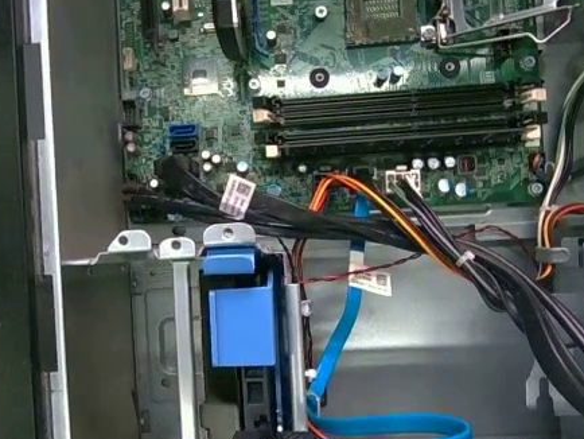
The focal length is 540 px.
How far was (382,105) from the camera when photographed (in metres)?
0.314

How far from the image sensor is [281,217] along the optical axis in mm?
251

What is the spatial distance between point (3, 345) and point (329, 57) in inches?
9.51

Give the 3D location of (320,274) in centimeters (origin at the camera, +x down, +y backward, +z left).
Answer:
(3.4, -33.3, -1.7)

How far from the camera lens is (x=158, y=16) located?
1.055 feet

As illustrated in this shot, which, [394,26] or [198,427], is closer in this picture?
[198,427]

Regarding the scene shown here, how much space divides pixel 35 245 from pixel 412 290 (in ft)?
0.770

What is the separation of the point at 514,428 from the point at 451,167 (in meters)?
0.163

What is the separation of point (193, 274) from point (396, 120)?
17.8 cm

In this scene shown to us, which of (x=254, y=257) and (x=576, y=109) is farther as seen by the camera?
(x=576, y=109)

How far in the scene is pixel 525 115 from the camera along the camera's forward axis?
1.007 ft

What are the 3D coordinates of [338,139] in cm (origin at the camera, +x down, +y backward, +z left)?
(-4.5, -31.0, -2.6)

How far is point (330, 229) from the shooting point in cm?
26.0

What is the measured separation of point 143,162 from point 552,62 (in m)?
0.249

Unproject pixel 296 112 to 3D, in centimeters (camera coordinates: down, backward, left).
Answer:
(-6.1, -31.3, -0.2)

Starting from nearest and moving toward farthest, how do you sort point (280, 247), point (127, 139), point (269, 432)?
point (269, 432) → point (280, 247) → point (127, 139)

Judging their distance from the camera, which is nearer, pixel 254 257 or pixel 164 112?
pixel 254 257

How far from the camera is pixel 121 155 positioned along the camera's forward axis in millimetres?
308

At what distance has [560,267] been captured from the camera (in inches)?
11.72

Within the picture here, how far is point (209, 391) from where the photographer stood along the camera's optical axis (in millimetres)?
179

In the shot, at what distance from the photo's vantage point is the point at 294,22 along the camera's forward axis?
0.326 m

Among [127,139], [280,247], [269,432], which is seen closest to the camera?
[269,432]

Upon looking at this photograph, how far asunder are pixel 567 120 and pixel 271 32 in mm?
175
